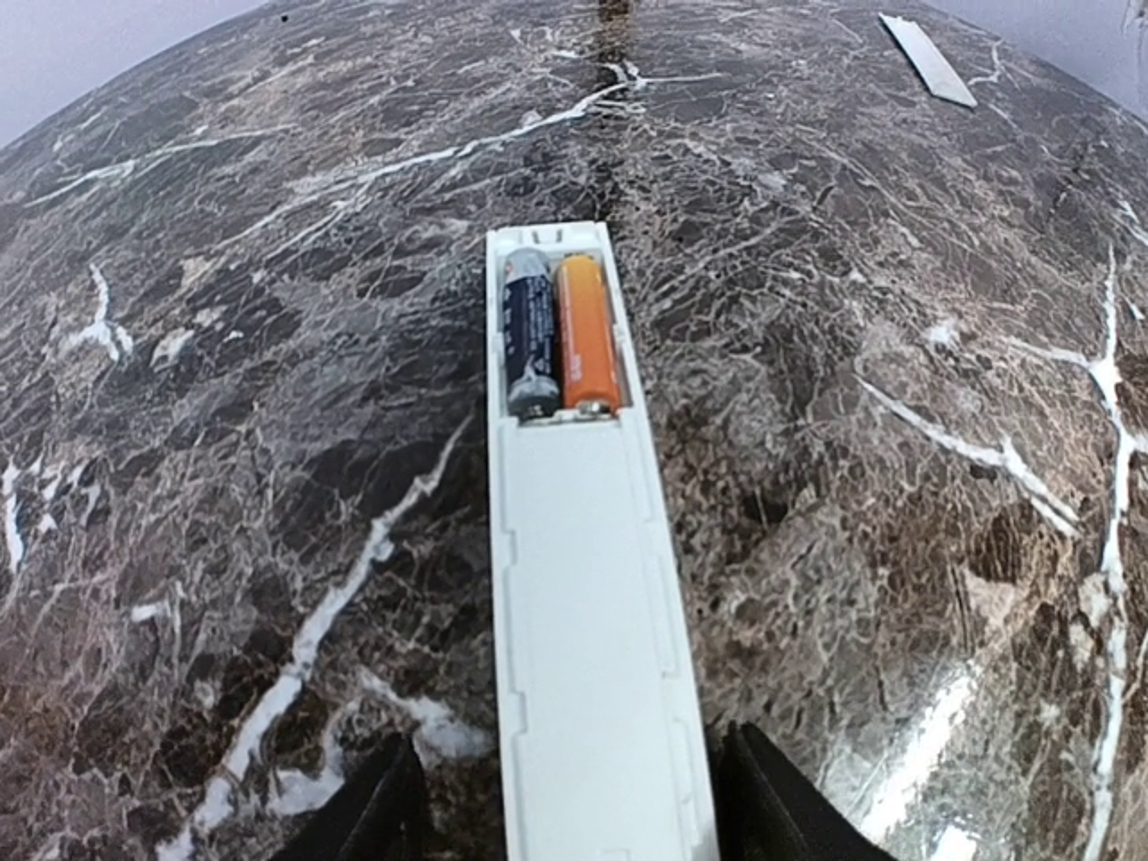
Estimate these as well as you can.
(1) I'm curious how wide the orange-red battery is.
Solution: 1.0cm
